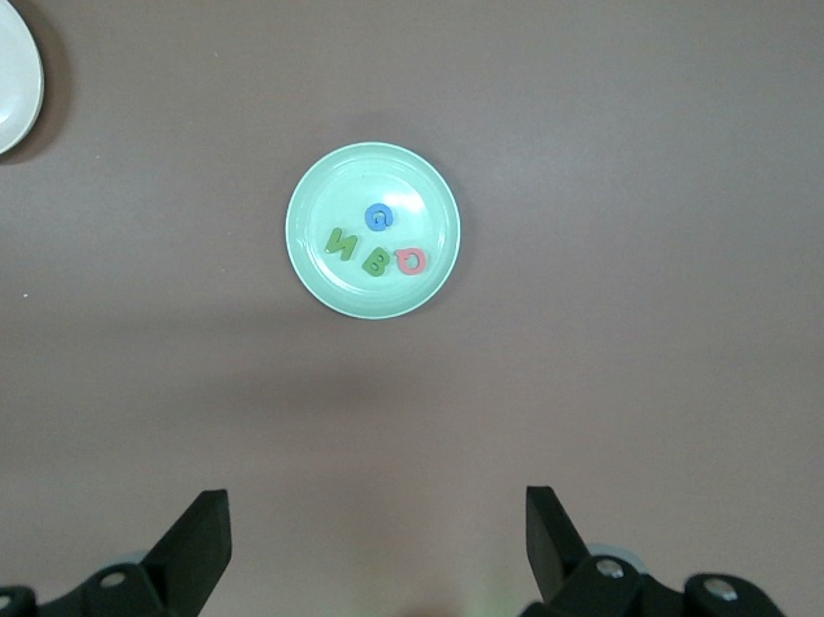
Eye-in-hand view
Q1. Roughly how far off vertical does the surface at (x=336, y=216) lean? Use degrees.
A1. 89°

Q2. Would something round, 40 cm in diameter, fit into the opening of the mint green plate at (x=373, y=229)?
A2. no

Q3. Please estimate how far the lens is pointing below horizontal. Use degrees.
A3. 81°

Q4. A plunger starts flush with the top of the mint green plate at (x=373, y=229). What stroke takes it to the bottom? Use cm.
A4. 2 cm

